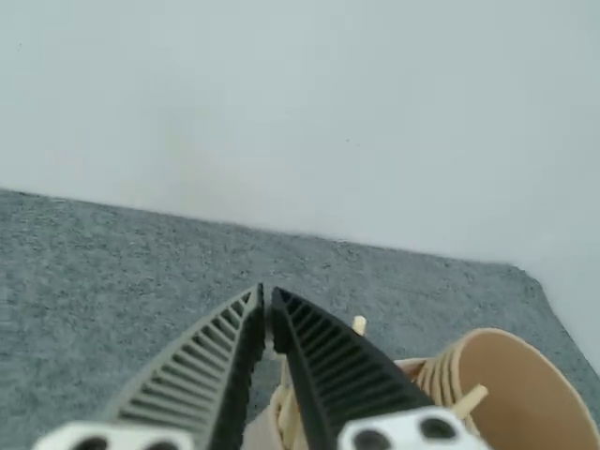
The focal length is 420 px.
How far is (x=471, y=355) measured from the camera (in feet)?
0.658

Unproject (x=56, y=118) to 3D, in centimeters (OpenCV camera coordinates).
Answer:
(-17.5, -7.7, 30.7)

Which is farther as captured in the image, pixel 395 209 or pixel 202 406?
pixel 395 209

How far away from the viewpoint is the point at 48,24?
26.0cm

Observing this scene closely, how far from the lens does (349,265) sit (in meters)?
0.461

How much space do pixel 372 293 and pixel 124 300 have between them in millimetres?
245

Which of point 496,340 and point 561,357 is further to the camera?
point 561,357

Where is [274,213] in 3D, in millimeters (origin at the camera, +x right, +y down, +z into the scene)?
(-26, -13, 440)

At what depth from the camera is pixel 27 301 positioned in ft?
0.950

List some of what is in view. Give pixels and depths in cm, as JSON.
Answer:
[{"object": "pale wall", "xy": [300, 112], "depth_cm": 35.3}]

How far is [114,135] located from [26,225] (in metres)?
0.096

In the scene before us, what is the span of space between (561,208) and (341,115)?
377 mm

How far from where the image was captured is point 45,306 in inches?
11.50

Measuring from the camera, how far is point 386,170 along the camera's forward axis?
0.431 meters

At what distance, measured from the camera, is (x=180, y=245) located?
0.378 meters

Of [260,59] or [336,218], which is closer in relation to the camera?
[260,59]

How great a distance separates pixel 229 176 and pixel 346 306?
0.169 m

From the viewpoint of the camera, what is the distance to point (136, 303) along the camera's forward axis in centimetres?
32.4
